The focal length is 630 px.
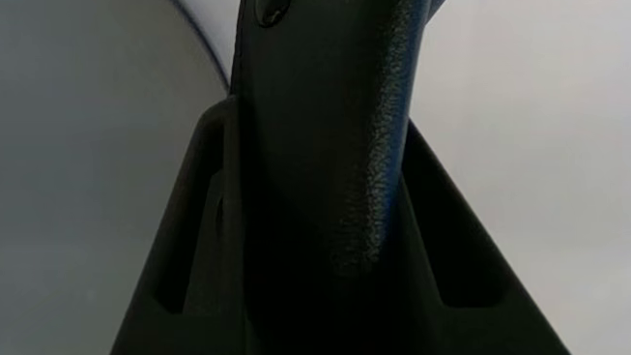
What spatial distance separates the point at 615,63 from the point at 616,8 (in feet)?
0.08

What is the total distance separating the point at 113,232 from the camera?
26.3 centimetres

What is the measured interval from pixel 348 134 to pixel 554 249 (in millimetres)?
253

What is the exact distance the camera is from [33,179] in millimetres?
251

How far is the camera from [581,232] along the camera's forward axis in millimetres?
310

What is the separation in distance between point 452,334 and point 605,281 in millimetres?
279

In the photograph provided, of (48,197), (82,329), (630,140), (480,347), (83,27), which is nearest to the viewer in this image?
(480,347)

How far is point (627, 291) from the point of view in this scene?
325mm

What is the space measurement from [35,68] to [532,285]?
24.8 centimetres

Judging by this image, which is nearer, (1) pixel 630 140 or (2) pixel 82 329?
(2) pixel 82 329

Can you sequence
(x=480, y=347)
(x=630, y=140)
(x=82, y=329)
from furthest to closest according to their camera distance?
(x=630, y=140), (x=82, y=329), (x=480, y=347)

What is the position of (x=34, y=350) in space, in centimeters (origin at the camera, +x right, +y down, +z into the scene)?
(-12.7, 7.8, 27.5)

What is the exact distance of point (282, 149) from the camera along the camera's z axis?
9.5 centimetres

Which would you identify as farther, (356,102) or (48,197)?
(48,197)

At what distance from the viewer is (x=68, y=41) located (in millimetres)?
231

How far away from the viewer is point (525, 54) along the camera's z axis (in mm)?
277

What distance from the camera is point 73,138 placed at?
0.811 feet

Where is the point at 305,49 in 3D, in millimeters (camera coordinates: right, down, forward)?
(-2, -19, 91)

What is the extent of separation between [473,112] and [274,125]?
0.20 m

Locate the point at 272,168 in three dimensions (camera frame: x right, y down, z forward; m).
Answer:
(-0.007, -0.001, 0.097)

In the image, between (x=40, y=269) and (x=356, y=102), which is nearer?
(x=356, y=102)

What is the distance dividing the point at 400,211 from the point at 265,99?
28 millimetres

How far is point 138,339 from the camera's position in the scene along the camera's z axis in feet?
0.23
